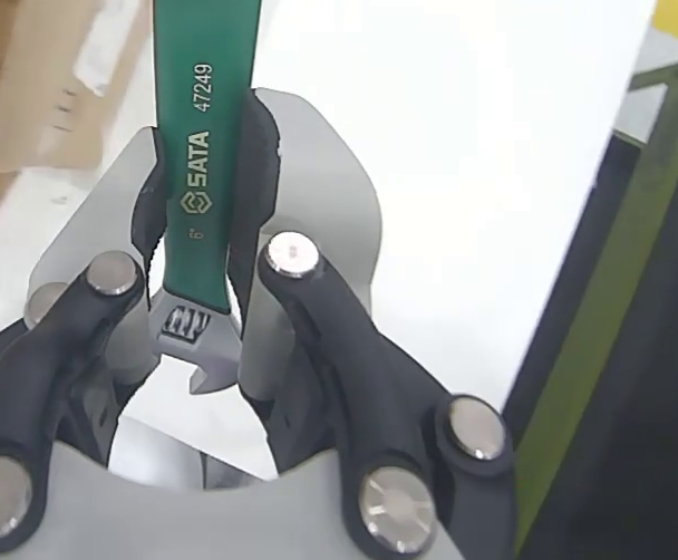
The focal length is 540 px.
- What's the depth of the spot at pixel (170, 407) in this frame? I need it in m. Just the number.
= 0.445
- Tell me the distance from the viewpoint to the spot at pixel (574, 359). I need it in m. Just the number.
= 0.689
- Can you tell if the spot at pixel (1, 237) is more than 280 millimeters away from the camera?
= yes
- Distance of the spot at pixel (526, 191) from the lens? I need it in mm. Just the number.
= 467
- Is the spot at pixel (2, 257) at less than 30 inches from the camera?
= yes
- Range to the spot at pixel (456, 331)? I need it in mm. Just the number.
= 475
